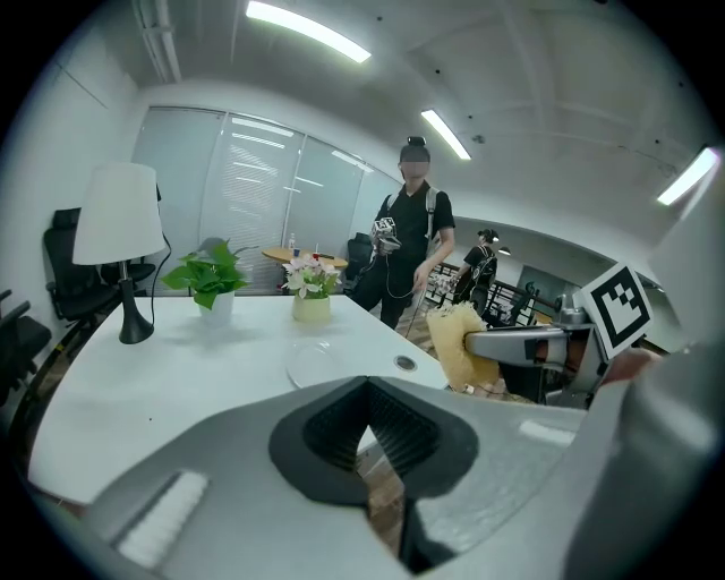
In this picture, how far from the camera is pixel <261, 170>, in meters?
1.66 metres

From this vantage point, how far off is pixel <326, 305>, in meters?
0.54 metres

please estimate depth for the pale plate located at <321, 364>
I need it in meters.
0.36 metres

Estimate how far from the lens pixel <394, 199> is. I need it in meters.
0.98 metres

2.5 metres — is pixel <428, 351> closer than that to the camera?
yes

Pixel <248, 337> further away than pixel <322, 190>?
no

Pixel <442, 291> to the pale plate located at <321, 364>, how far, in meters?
2.72 metres

